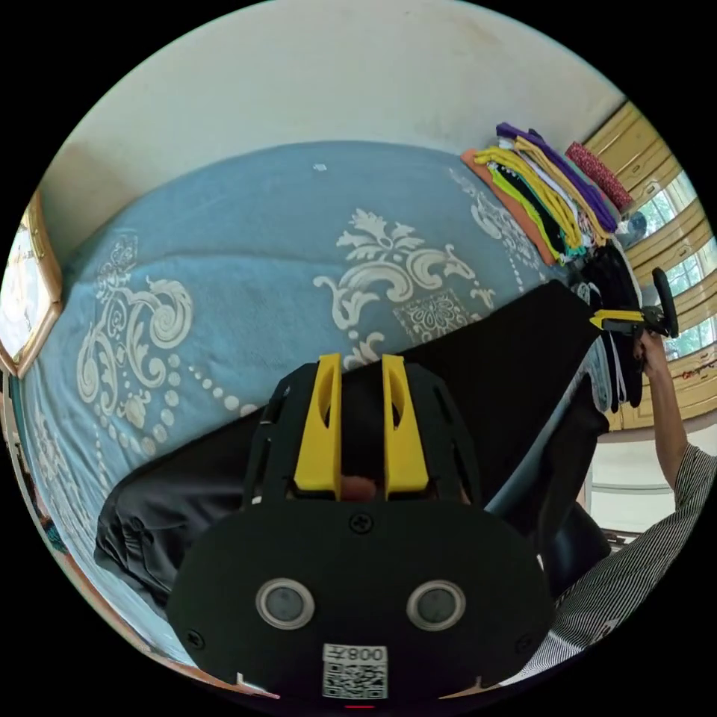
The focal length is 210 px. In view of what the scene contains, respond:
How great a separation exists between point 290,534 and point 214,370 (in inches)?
9.66

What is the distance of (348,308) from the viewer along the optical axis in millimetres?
280

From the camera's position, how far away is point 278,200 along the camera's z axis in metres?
0.286

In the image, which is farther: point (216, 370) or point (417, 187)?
point (417, 187)

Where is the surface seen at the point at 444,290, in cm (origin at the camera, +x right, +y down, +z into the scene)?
(14.3, -12.6, 33.1)

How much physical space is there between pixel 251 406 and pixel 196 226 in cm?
32.1

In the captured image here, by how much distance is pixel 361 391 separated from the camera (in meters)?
0.248

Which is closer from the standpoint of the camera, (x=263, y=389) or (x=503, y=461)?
(x=263, y=389)

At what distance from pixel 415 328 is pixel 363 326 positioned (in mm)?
80

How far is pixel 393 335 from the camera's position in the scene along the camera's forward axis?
11.39 inches

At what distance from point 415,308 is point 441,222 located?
0.805 feet

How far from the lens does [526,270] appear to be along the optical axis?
0.429 metres

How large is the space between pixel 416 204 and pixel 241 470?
552mm

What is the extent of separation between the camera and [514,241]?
448 millimetres

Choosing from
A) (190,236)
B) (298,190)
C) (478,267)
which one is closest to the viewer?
(190,236)

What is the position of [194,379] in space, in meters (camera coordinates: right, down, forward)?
(-0.209, 0.018, 0.214)

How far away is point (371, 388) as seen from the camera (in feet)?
0.823

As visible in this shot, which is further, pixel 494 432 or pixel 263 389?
pixel 494 432

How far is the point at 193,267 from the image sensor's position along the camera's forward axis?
0.234 metres

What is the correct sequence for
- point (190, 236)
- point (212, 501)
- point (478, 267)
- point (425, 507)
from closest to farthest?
point (425, 507)
point (212, 501)
point (190, 236)
point (478, 267)

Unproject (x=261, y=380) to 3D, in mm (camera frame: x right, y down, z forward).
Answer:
(-121, 19, 236)

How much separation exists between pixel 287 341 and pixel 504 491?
42.3 cm

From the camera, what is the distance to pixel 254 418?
0.216 meters
